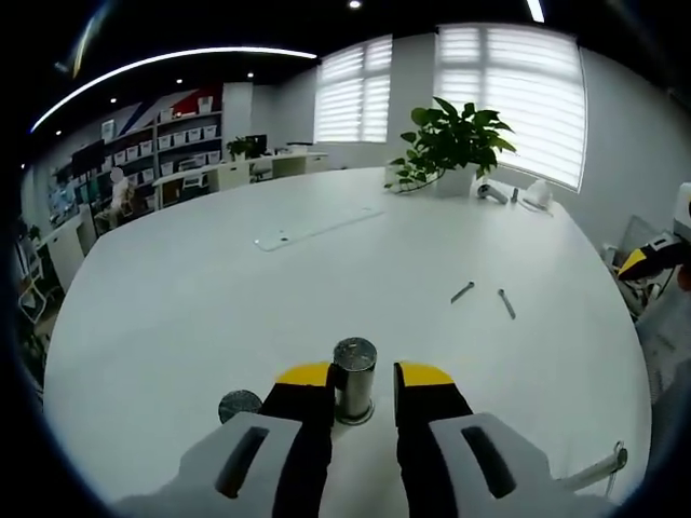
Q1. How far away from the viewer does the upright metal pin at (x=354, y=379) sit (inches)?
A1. 3.7 inches

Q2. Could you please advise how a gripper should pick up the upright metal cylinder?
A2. Grip its sides and lift straight up.

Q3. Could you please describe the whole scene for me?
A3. A gripper with yellow-tipped black fingers is working over a large white table in an office-like room. Some small metal parts and a leafy green plant are on the table. Behind it are windows with light blinds, and shelves holding pale containers stand against the far left wall.

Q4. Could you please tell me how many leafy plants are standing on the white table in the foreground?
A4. There is one leafy plant on the table.

